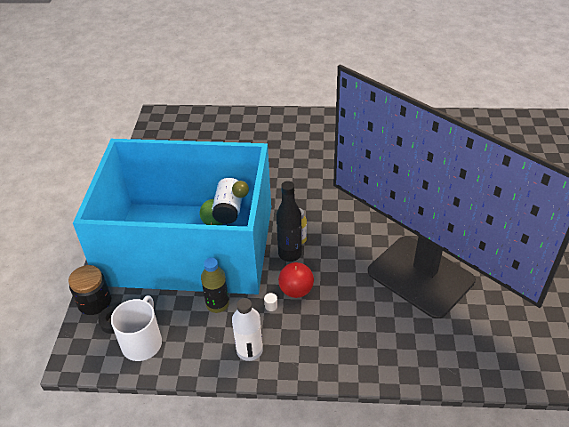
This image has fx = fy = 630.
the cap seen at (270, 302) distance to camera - 146 centimeters
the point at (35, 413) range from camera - 202 centimeters
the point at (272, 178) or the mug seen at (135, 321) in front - the mug seen at (135, 321)
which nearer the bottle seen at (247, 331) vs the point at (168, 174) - the bottle seen at (247, 331)
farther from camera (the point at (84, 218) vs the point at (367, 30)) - the point at (367, 30)
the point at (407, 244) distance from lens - 160 centimeters
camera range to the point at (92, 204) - 147 centimeters
